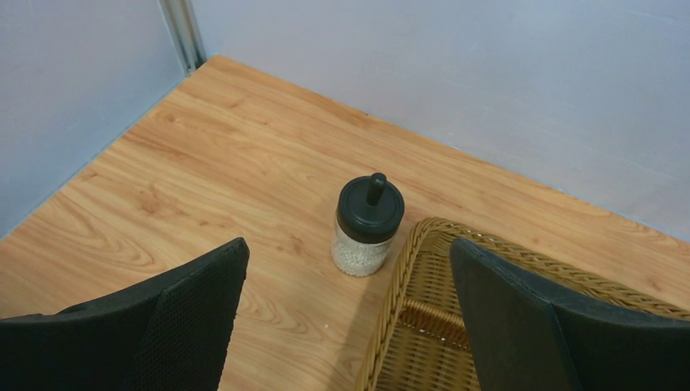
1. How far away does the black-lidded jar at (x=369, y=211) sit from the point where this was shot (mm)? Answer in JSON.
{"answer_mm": 317}
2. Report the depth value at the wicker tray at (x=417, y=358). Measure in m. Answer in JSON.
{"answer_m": 0.35}
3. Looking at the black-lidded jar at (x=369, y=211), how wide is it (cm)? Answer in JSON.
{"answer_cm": 6}
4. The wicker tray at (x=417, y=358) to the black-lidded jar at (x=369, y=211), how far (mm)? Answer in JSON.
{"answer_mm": 160}
